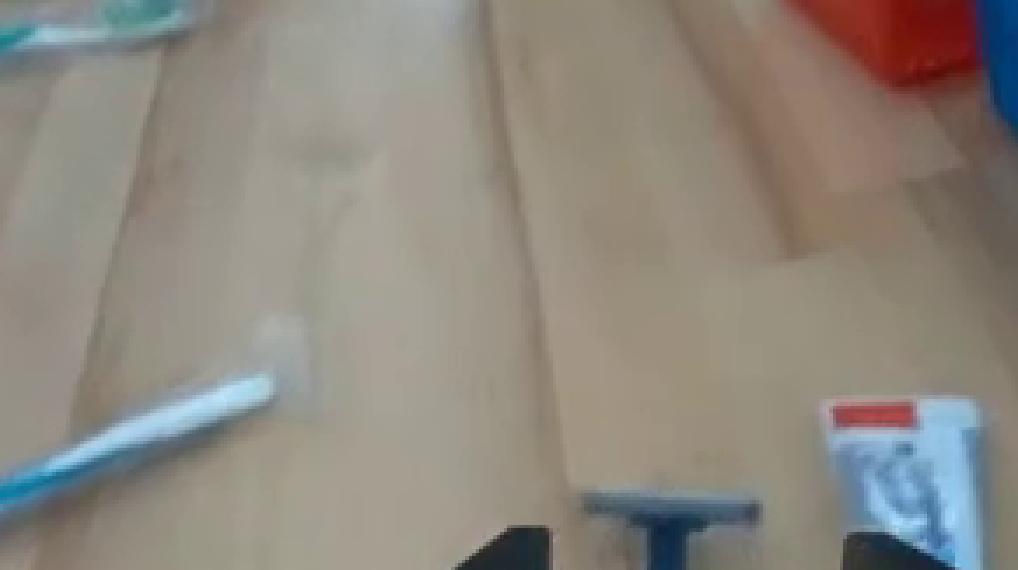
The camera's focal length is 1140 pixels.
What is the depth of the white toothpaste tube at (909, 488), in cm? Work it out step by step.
Actual size ~ 3.1 cm
Edges: (842, 490), (985, 487)
Size in the image = sqrt((985 - 842)**2 + (490 - 487)**2) = 143 px
Depth = focal length * actual size / size in the image = 1140 * 3.1 / 143 = 24.7 cm
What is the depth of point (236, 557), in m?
0.279
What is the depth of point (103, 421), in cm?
32.1
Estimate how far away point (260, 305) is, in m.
0.346
